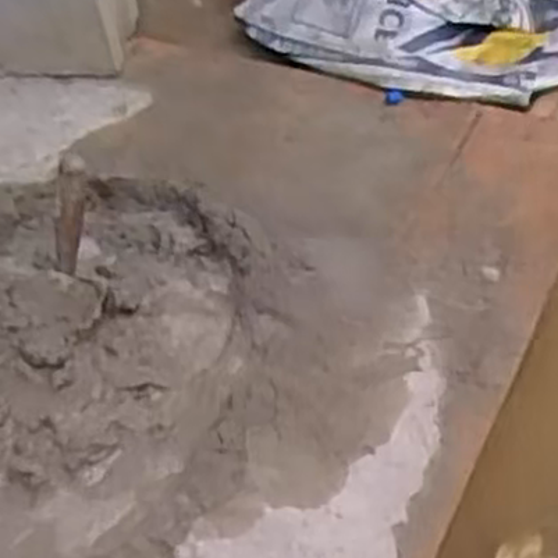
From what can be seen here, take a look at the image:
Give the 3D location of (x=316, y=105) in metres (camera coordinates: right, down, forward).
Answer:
(0.053, -0.236, 1.438)

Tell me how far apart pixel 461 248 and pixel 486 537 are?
37.5 centimetres

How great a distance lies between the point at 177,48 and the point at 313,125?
0.277 metres

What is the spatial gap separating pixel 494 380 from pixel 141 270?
42.9 centimetres

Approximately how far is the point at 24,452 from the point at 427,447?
1.347ft

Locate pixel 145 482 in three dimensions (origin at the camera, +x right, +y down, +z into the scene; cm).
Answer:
(-13.3, 20.3, 102.1)

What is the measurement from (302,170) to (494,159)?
0.819 feet

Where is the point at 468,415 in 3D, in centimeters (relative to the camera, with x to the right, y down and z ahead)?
(20.1, 14.5, 107.6)

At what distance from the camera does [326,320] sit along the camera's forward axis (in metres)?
1.172

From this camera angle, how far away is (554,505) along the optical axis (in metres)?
1.284

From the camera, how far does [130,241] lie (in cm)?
125.8

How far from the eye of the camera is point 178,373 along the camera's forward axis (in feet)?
3.678

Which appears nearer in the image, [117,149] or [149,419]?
[149,419]

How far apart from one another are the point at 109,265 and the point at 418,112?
47.7 centimetres

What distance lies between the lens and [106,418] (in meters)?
1.048

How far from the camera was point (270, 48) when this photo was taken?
4.997 ft

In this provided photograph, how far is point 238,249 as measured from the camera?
1.181 meters

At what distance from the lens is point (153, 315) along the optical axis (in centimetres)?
118.0

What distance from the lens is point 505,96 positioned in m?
1.411
